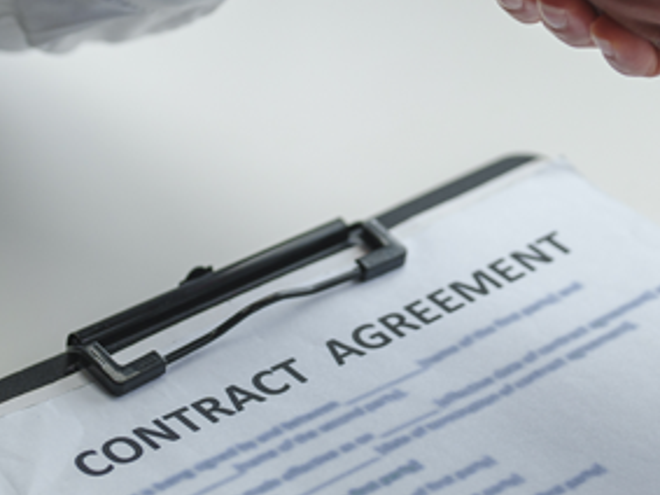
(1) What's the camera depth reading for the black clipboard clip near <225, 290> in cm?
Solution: 62.7
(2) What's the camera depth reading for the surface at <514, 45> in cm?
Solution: 76.0
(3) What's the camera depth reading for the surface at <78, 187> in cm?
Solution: 68.1
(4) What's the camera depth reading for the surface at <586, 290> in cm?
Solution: 63.8
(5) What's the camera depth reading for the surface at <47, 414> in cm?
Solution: 58.7
